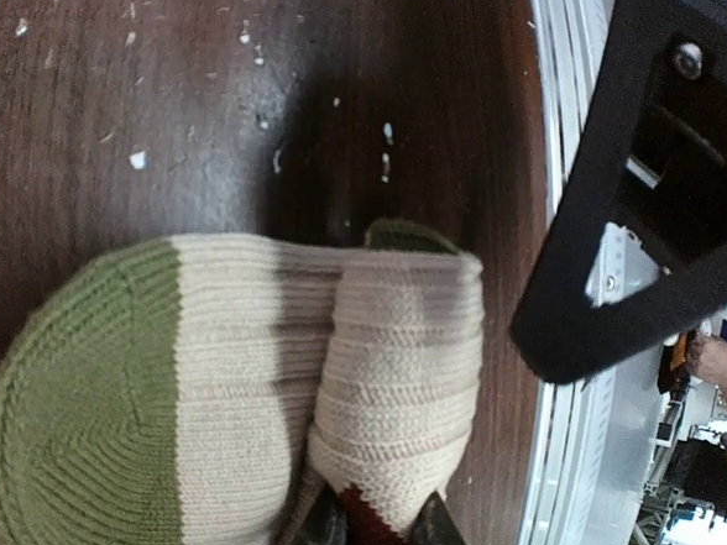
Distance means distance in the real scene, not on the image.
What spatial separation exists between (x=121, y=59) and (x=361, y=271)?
6.2 cm

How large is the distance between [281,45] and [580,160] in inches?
2.72

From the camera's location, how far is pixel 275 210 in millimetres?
88

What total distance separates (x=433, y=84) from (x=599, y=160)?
7.2 cm

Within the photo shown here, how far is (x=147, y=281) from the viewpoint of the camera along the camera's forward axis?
64mm

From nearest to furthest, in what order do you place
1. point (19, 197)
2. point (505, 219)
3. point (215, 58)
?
point (19, 197) < point (215, 58) < point (505, 219)

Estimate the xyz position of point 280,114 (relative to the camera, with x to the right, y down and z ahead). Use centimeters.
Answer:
(-1.9, -3.5, 8.7)

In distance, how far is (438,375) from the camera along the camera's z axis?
7.6cm

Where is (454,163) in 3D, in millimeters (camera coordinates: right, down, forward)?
(29, -35, 128)

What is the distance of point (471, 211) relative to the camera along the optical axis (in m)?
0.136

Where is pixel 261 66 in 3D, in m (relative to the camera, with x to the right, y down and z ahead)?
(-0.023, -0.046, 0.083)

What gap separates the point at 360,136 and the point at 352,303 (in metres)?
0.048

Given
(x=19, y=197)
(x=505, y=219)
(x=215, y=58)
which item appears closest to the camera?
(x=19, y=197)

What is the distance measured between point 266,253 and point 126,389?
3.7 centimetres

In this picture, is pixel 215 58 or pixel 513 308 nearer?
pixel 215 58

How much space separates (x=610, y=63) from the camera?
62 millimetres

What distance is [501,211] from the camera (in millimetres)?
149

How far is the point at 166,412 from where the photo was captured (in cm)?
6.7

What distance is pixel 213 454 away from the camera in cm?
7.2

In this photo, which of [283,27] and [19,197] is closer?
[19,197]

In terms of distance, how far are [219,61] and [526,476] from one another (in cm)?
21.6

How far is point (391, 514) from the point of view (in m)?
0.071
